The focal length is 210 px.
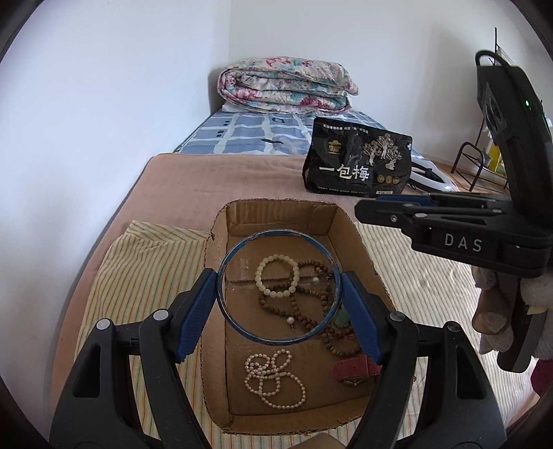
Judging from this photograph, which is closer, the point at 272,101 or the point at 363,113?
the point at 272,101

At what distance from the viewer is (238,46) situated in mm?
1111

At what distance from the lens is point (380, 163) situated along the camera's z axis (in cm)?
40.2

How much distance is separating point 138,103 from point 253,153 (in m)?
0.340

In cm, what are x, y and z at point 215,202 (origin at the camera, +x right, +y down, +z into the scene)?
(-11.2, -2.8, 37.9)

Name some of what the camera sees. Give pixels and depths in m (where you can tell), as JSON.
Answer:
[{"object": "cardboard box", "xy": [277, 211], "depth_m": 0.293}, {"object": "red strap", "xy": [356, 368], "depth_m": 0.133}, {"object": "folded floral quilt", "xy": [287, 83], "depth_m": 0.931}, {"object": "clothes rack", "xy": [484, 166]}, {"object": "cream bead bracelet", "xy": [277, 280]}, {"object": "long brown bead necklace", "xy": [311, 311]}]

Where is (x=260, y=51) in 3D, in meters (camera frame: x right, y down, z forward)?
(-0.118, -1.154, 1.148)

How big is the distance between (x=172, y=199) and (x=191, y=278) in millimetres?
193

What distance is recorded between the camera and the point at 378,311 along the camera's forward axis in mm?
76

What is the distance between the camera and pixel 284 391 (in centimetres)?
15.3

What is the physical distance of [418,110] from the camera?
1.395m

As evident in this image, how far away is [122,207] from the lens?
0.343 meters

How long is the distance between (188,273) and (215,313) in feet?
0.282

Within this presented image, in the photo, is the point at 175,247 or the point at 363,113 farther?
the point at 363,113

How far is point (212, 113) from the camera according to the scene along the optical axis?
102.7cm

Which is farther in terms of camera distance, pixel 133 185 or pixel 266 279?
pixel 133 185

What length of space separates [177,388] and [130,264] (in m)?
0.276

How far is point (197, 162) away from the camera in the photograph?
0.488 metres
